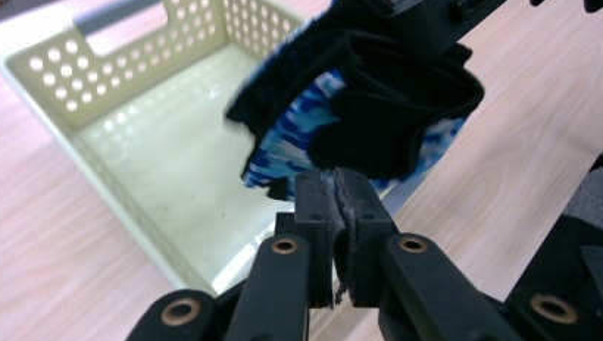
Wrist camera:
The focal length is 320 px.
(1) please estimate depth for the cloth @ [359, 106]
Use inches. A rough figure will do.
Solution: The cloth @ [359, 106] sits about 5 inches away.
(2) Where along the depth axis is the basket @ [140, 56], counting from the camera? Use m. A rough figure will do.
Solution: Its depth is about 0.31 metres.
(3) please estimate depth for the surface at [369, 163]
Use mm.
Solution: Around 151 millimetres.
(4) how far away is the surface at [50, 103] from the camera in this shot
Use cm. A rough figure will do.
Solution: About 28 centimetres from the camera.
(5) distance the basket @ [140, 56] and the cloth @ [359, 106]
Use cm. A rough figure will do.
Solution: About 27 centimetres, straight-line.
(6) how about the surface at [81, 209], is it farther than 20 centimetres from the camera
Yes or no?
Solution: yes
